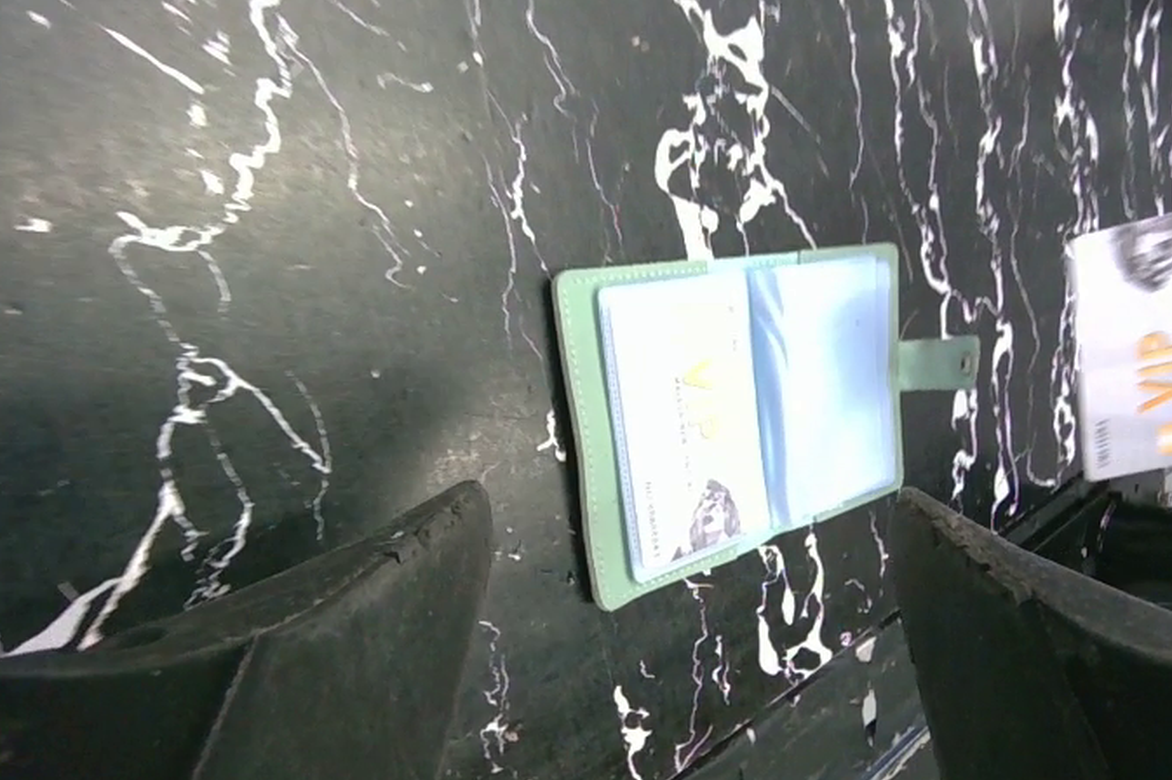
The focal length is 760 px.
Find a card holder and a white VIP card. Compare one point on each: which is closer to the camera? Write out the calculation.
Card holder: at (833, 364), depth ≈ 28.5 cm
White VIP card: at (1171, 270), depth ≈ 21.4 cm
Compare the depths: 21.4 < 28.5
Answer: white VIP card
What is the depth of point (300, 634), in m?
0.078
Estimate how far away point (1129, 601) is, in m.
0.087
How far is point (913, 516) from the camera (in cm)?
13.0
